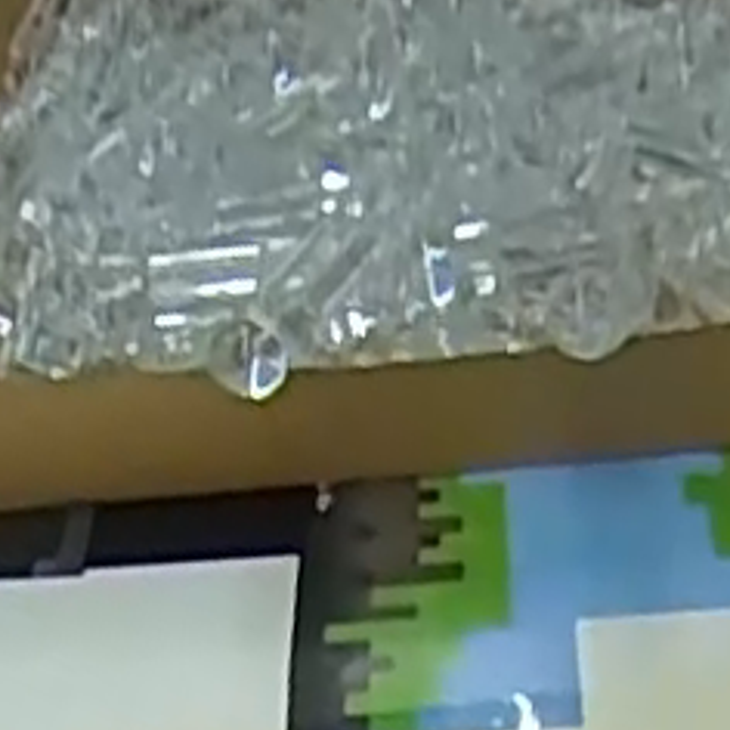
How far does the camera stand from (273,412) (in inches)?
19.92

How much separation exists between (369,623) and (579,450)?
85 mm

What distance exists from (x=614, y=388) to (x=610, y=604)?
2.49 inches

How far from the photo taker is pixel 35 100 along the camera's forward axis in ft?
1.918

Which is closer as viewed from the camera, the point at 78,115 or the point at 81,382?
the point at 81,382

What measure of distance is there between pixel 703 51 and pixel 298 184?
13.7cm

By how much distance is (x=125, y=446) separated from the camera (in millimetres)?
519

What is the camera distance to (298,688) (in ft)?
1.574

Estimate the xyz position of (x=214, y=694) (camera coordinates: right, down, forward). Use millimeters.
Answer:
(-40, 88, 480)

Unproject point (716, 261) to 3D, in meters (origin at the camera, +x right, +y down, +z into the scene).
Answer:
(0.101, -0.030, 0.515)

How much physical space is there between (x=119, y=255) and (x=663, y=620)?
192mm

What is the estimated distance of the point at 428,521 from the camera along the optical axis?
523 millimetres

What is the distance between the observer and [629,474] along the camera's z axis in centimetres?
52.5

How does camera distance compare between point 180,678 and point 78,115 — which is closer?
point 180,678

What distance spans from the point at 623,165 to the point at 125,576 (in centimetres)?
18.4

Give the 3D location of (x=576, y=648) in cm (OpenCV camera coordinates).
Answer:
(5.6, 7.5, 47.3)

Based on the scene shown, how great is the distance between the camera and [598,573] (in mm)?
489

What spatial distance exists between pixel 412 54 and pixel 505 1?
0.067m

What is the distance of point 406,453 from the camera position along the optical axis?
525 mm

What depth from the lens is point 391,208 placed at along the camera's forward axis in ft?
1.692
